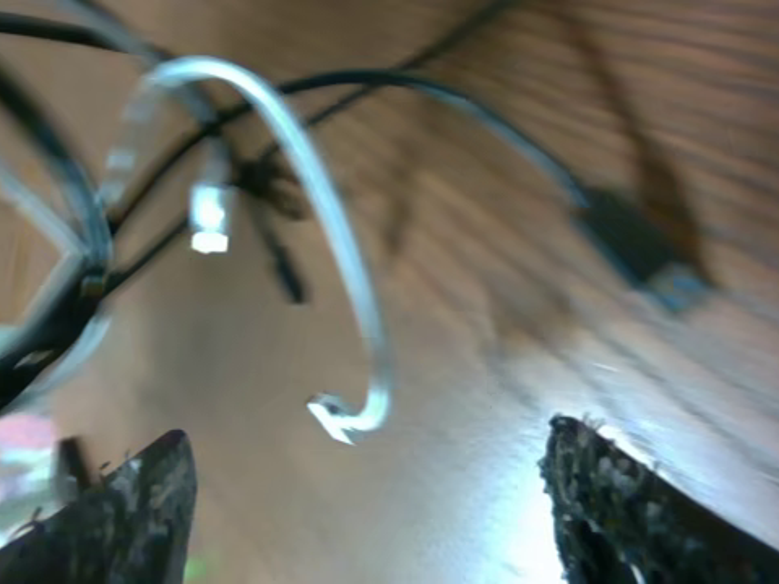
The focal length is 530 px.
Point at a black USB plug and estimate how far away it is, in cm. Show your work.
Location: (627, 237)
Endpoints: (584, 196), (692, 304)
Apparent size = √((692 - 584)² + (304 - 196)²) = 153 px
Actual size ≈ 4.3 cm
Depth = focal length · actual size / apparent size = 530 · 4.3 / 153 = 14.9 cm
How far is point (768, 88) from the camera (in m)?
0.126
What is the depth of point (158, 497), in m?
0.079
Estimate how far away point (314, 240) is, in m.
0.260
